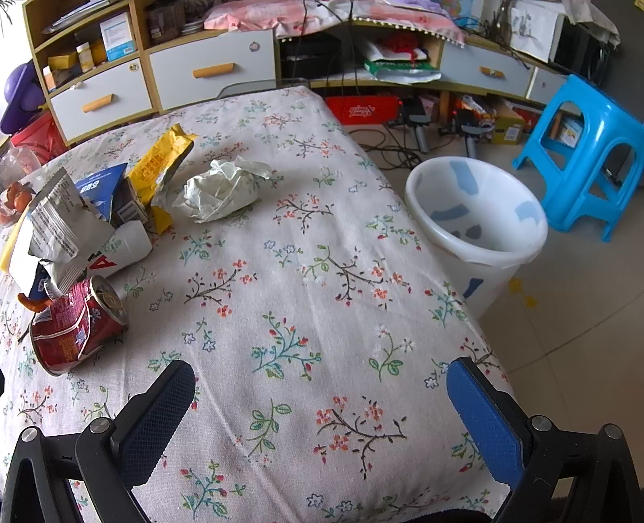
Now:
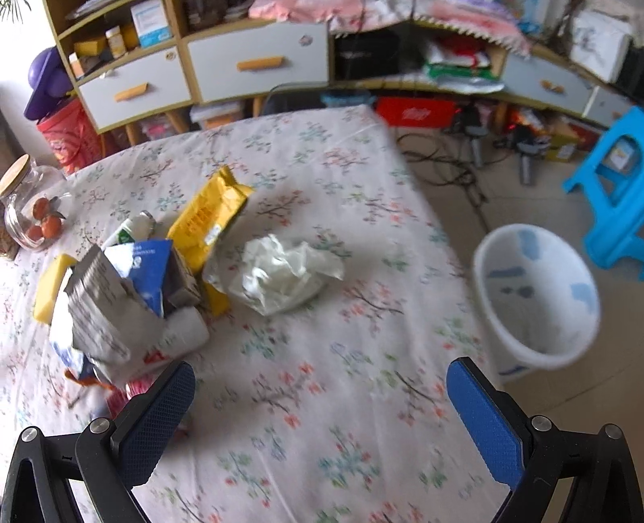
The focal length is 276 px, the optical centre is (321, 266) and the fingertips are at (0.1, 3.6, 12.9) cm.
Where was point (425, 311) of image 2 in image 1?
[355, 211]
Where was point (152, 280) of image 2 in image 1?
[106, 192]
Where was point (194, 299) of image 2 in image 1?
[141, 215]
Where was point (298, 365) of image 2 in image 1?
[232, 262]
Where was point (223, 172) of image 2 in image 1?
[174, 128]
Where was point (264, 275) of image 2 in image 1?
[200, 178]
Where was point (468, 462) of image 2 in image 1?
[427, 344]
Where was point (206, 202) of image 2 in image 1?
[159, 151]
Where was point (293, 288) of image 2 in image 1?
[227, 192]
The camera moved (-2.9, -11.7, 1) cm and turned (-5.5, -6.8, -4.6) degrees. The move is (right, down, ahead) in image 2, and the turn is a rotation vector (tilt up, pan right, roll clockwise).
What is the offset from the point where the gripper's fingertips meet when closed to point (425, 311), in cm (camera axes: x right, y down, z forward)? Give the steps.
Same point in image 1: (355, 211)
Lens distortion: small
Without the rotation = (355, 211) rotated by (5.5, 6.8, 4.6) degrees = (396, 186)
Shift in y = 186 - 311 = -125 px
Pixels from centre = 186 - 266 = -80 px
Depth = (focal length · move down - pixels from centre · move ahead) / shift = (276 · (-11.7) - (-80) · 1) / (-125) = (-3229.2 - (-80)) / (-125) = -3149.2 / (-125) = 25.2 cm
Right of the camera ≈ 10.1 cm
Down from the camera ≈ 4.3 cm
Offset = (right, down, depth) - fingertips = (10.1, 4.3, 25.2) - (0.1, 3.6, 12.9) = (10.0, 0.7, 12.3) cm
Between the fingers? no
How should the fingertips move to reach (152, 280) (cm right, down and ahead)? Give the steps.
Same point in image 1: (106, 192)
Lens distortion: too large to triangulate
Estimated depth ≈ 19.9 cm
Right of the camera ≈ -14.0 cm
Down from the camera ≈ 1.2 cm
Offset = (right, down, depth) - fingertips = (-14.0, 1.2, 19.9) - (0.1, 3.6, 12.9) = (-14.1, -2.4, 7.0) cm
Between the fingers? no
